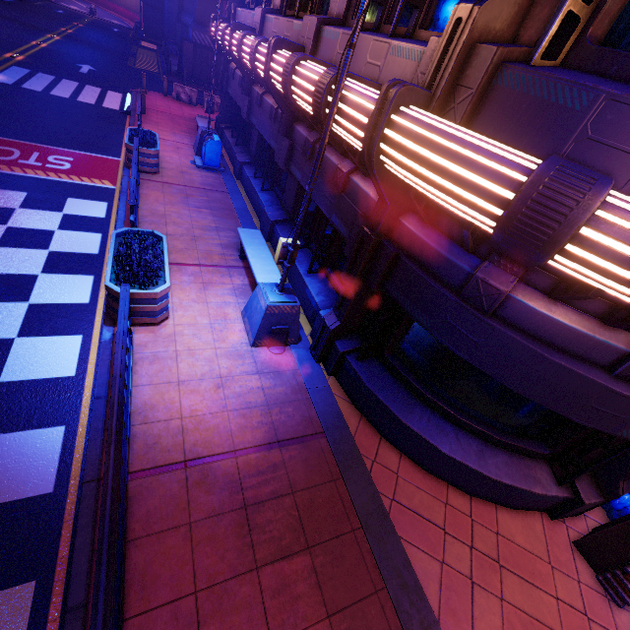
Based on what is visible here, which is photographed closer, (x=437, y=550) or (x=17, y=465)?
(x=17, y=465)

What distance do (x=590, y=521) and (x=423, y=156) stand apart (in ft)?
23.4

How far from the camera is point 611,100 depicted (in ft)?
9.05

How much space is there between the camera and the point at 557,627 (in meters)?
4.33

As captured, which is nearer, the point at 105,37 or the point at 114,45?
the point at 114,45

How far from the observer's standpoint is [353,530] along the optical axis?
4.48 metres

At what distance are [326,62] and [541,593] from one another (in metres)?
9.66

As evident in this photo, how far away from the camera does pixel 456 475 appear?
17.4 ft

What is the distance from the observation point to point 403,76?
15.3 feet

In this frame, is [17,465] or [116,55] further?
[116,55]

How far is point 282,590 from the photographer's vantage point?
3754 millimetres

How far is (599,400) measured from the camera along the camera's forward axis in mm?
3771

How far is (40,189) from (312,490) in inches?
417

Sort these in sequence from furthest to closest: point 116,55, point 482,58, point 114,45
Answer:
point 114,45, point 116,55, point 482,58

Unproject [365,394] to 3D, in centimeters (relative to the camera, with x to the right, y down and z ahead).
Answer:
(94, 147, 583)

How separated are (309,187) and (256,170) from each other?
25.6ft

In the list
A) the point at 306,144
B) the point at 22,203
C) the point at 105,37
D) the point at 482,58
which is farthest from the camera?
the point at 105,37

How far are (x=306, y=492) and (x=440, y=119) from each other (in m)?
5.15

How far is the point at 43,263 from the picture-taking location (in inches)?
266

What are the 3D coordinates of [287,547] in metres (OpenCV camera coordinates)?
(-0.35, 3.02, 4.09)

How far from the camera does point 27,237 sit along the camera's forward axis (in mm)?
7195

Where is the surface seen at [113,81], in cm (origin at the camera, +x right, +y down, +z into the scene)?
(-1296, -1505, 2028)

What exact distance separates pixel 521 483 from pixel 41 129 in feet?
58.5
